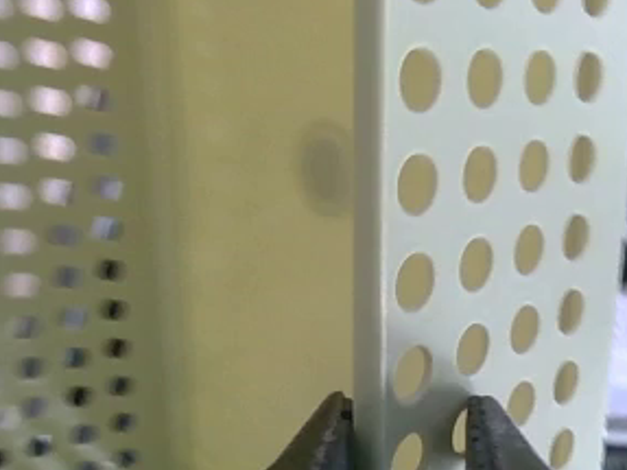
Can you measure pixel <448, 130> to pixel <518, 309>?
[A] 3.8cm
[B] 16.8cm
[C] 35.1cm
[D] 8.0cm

[A]

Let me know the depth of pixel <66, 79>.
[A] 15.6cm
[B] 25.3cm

[B]

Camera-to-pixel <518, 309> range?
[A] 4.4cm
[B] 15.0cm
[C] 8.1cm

[B]

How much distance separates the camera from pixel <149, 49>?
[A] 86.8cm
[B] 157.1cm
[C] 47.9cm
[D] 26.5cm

[D]

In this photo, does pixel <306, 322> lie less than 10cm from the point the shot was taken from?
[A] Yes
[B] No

[B]

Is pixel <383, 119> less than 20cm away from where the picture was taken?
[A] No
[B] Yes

[B]

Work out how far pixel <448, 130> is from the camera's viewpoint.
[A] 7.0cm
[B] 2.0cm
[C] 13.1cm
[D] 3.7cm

[C]

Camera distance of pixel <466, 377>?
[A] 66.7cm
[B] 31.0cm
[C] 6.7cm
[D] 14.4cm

[D]

